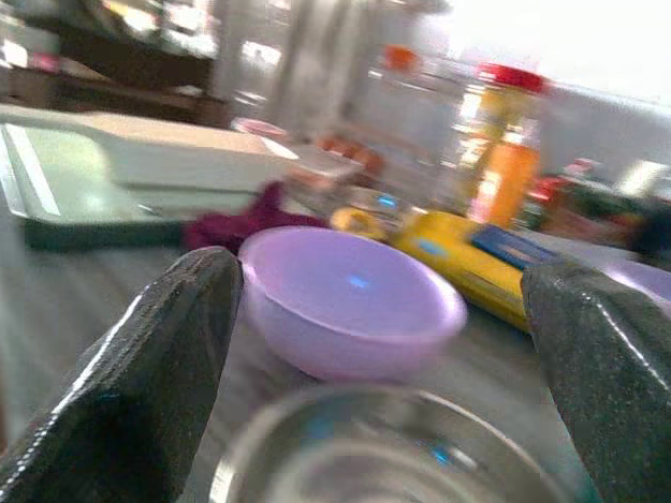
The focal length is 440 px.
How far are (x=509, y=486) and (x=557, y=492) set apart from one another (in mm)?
20

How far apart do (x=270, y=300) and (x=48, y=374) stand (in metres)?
0.119

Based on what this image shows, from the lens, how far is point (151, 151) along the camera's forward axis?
41.3 centimetres

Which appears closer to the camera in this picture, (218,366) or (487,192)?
(218,366)

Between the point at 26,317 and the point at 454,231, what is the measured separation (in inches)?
13.71

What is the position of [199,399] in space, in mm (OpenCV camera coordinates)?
(-24, 26, 76)

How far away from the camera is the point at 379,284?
1.039 ft

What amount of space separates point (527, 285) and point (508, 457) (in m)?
0.155

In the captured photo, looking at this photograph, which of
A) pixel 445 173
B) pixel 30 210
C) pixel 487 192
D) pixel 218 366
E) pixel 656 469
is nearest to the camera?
pixel 656 469

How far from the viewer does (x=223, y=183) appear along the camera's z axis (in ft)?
1.535

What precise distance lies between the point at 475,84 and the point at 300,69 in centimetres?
48.8

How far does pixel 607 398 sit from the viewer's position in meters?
0.070

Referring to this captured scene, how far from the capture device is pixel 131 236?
354 millimetres

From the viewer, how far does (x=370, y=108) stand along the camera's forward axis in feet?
2.832

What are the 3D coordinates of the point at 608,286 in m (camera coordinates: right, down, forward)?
(0.047, 0.006, 0.075)

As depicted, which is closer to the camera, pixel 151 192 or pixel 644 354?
pixel 644 354

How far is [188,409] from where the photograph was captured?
0.236ft

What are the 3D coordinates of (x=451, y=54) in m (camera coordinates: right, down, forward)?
(0.206, -0.351, 0.768)

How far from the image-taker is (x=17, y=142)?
442 millimetres

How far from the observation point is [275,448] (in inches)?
7.33

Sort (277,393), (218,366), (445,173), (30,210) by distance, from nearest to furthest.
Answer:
(218,366)
(277,393)
(30,210)
(445,173)

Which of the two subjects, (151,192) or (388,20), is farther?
(388,20)

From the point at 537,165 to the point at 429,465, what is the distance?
41.8cm
